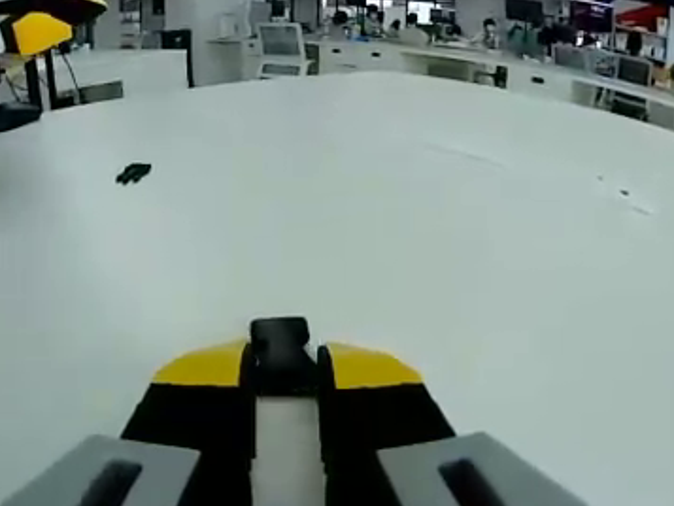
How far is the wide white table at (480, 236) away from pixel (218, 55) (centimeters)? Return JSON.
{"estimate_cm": 475.1}
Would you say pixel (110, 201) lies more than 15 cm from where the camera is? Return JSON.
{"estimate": true}
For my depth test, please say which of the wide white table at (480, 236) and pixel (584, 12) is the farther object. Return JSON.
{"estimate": "pixel (584, 12)"}
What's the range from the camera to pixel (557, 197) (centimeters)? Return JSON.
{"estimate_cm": 26.4}
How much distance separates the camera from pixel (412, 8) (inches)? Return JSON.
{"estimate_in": 180.7}
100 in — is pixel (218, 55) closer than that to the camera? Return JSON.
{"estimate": false}
